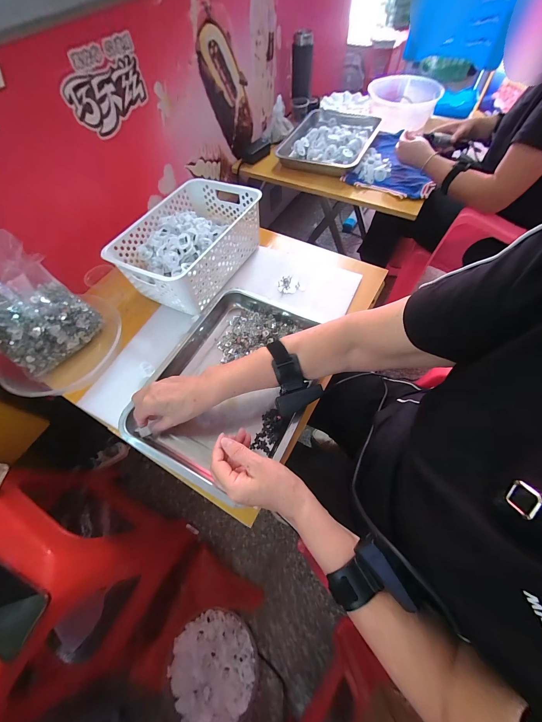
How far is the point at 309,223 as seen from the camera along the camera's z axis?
1.428 metres

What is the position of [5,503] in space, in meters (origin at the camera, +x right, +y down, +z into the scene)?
(-0.485, 0.263, 0.462)

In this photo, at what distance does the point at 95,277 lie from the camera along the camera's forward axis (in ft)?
1.920

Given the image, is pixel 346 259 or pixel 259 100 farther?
pixel 259 100

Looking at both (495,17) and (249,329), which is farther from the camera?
(495,17)

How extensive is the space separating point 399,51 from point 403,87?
31.2 centimetres

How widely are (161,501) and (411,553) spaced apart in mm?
887

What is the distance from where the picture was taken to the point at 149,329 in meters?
0.573

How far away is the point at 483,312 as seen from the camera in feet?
0.718

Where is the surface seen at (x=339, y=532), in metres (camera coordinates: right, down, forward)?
(0.083, 0.208, 0.302)

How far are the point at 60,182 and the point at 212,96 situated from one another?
455mm

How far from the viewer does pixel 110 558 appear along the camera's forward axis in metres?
0.517

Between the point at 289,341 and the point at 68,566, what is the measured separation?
0.539 metres

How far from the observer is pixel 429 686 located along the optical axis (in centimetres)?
21.6

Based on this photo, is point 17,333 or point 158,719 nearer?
point 17,333

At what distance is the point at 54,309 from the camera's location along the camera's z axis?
1.652 feet

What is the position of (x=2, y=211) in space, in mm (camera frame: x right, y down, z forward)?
(-540, -298, 541)

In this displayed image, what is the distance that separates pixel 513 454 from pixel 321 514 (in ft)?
0.691

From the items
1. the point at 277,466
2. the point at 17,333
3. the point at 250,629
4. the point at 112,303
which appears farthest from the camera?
the point at 250,629

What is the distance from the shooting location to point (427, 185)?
0.754 meters

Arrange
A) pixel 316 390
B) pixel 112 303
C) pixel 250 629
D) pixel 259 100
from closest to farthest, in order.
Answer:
pixel 316 390, pixel 112 303, pixel 250 629, pixel 259 100

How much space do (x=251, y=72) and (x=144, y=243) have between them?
603 millimetres

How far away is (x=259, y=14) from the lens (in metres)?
0.689
